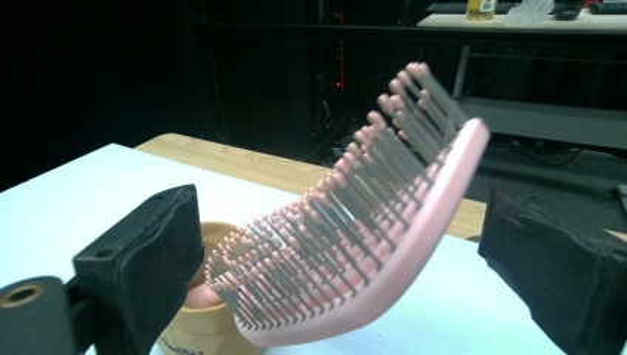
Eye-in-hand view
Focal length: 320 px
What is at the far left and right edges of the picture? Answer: Black gripper fingers
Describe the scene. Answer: A pink hairbrush with grey, pink-tipped bristles stands tilted in a tan cup on a white-topped table, between two black gripper fingers. Behind it is a dark area with a small red light and some cables. Another table at the top right holds a bottle and some other items.
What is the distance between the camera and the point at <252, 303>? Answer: Approximately 9.7 centimetres.
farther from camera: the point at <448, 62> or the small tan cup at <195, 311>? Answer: The point at <448, 62>.
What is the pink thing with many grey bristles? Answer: A hairbrush
